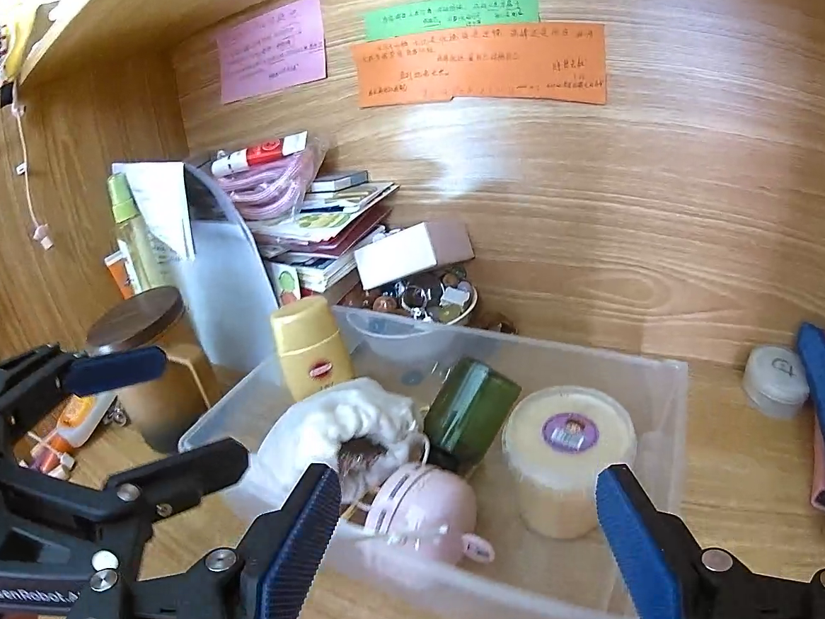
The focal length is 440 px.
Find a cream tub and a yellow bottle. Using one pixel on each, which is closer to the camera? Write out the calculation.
Cream tub: at (569, 459), depth ≈ 20.2 cm
Yellow bottle: at (310, 353), depth ≈ 26.7 cm
Compare the depths: 20.2 < 26.7
Closer to the camera: cream tub
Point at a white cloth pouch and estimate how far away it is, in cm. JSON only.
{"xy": [339, 423], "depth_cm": 19.7}
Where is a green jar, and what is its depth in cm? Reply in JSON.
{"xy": [473, 409], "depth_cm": 23.9}
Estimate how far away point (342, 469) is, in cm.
19.8
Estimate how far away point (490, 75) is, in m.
0.283
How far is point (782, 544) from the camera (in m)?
0.205
